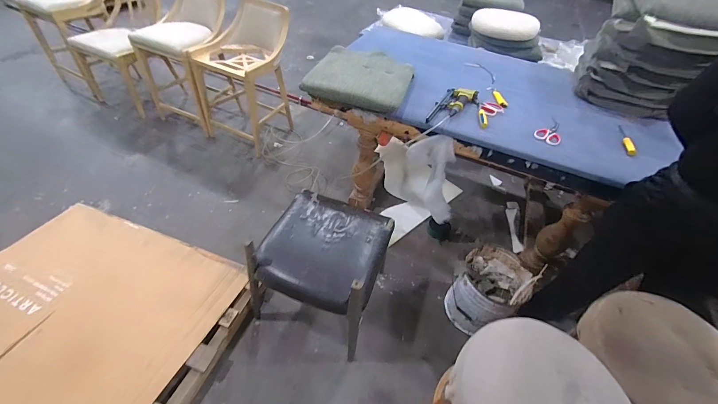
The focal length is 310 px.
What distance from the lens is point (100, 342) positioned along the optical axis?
122.2 centimetres

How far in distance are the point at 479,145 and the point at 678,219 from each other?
668 millimetres

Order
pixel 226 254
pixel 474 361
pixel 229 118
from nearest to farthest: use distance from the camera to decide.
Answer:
pixel 474 361 < pixel 226 254 < pixel 229 118

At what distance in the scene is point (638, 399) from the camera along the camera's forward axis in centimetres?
88.5

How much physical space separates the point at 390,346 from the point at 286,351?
1.516 feet

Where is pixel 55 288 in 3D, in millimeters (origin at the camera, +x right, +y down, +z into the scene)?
(-1292, 369, 1322)

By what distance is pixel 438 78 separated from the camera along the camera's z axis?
1560mm

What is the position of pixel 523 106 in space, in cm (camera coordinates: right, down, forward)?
(77.0, -44.9, 145.4)

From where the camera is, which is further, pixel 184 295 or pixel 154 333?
pixel 184 295

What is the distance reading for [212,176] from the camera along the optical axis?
202.5cm

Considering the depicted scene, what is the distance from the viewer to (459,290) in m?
1.42

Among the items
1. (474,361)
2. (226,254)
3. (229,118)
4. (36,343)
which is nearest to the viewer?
(474,361)

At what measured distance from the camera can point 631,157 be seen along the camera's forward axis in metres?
1.24

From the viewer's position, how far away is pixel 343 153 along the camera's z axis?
2.36m

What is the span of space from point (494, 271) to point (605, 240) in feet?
1.42

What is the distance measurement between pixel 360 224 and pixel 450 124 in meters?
0.56

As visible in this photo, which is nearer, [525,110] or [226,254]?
[525,110]

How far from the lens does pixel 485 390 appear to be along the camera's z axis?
0.80m

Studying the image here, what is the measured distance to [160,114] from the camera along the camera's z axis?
2344 mm

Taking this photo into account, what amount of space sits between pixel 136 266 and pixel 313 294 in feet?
3.08

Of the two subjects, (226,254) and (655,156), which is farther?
(226,254)

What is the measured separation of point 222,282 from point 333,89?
3.225ft

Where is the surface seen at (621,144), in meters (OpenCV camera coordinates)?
(1.105, -0.242, 1.310)
